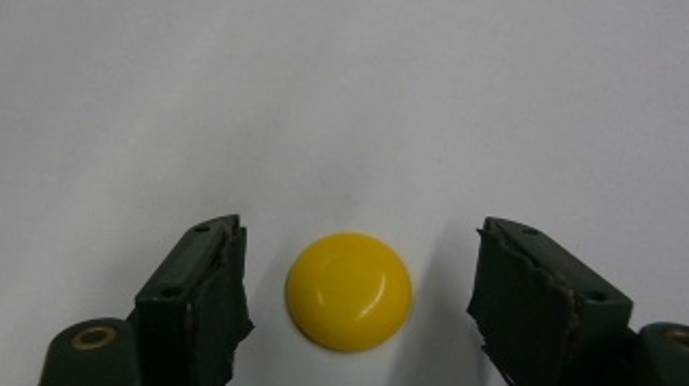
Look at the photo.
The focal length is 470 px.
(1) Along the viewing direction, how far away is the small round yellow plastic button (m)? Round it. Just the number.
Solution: 0.11
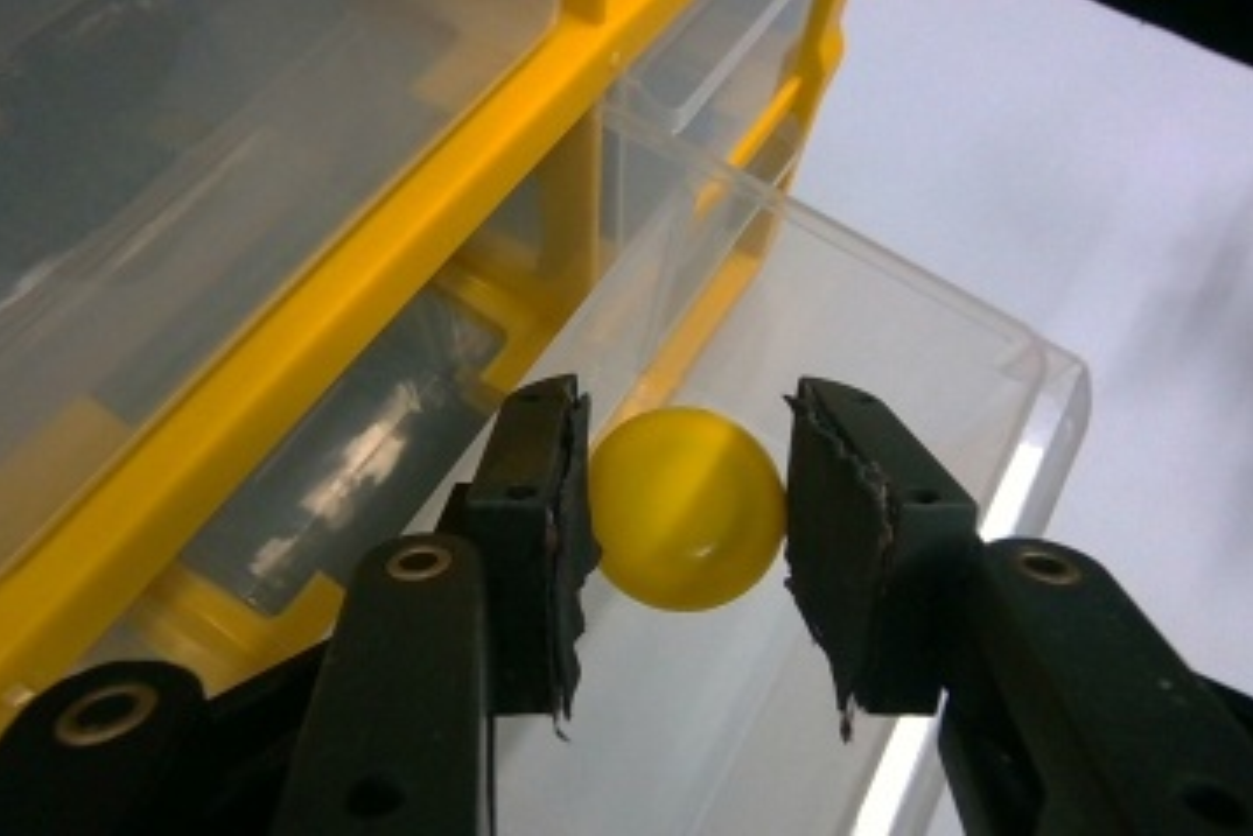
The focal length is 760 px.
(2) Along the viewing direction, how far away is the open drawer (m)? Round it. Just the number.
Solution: 0.14
